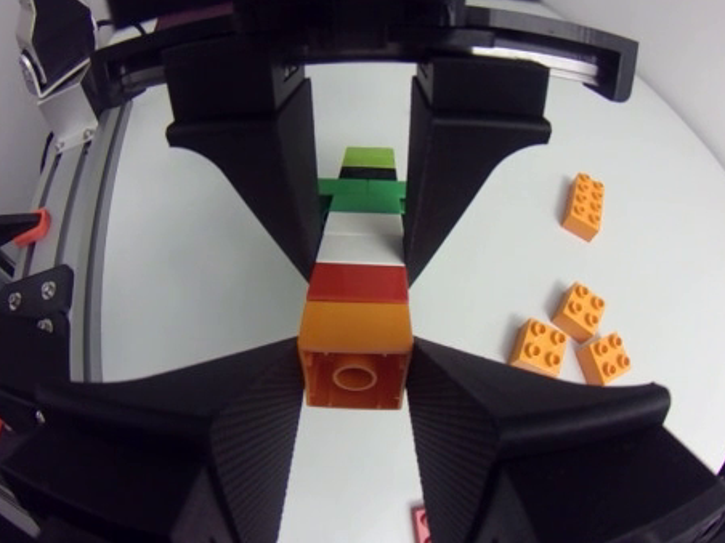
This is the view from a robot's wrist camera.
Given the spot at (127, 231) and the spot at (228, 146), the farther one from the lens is the spot at (127, 231).
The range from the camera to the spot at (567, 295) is 9.4 inches.
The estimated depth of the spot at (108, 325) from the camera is 8.8 inches.
